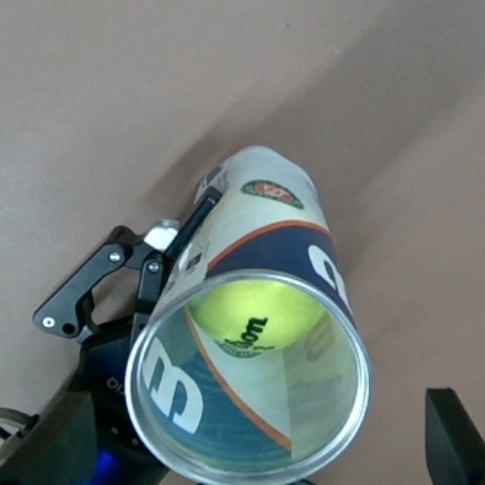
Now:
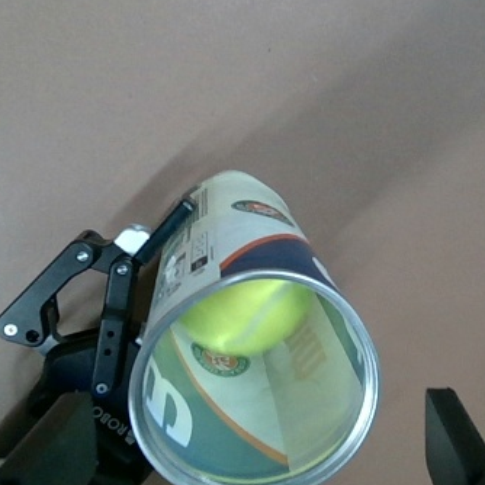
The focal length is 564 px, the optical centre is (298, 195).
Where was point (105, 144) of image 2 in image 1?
[131, 132]
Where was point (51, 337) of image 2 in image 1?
[86, 328]
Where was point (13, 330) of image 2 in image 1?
[51, 322]
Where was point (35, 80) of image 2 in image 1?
[58, 74]
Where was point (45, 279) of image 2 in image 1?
[80, 277]
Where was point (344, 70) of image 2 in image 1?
[367, 39]
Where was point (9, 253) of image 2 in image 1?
[52, 240]
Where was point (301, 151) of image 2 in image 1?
[326, 126]
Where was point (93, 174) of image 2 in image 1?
[123, 162]
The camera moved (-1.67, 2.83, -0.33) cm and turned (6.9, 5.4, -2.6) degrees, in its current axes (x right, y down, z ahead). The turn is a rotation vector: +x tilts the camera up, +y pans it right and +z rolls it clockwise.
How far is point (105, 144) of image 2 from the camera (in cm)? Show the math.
Same point in image 1: (131, 132)
Lens distortion: small
With the camera's turn undone = (131, 132) rotated by (-6.9, -5.4, 2.6) degrees = (74, 190)
Disparity in y = 190 − 144 = 46 px
Pixels from centre = 190 − 195 = -5 px
Depth = (focal length × move down − pixels from centre × move ahead) / disparity = (564 × 2.83 − (-5) × (-0.33)) / 46 = (1596.12 − 1.65) / 46 = 1594.47 / 46 = 34.7 cm
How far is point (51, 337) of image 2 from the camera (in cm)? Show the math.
Same point in image 1: (86, 328)
Lens distortion: small
With the camera's turn undone = (86, 328) rotated by (-6.9, -5.4, 2.6) degrees = (6, 398)
Disparity in y = 398 − 337 = 61 px
Pixels from centre = 398 − 195 = 203 px
Depth = (focal length × move down − pixels from centre × move ahead) / disparity = (564 × 2.83 − 203 × (-0.33)) / 61 = (1596.12 − (-66.99)) / 61 = 1663.11 / 61 = 27.3 cm
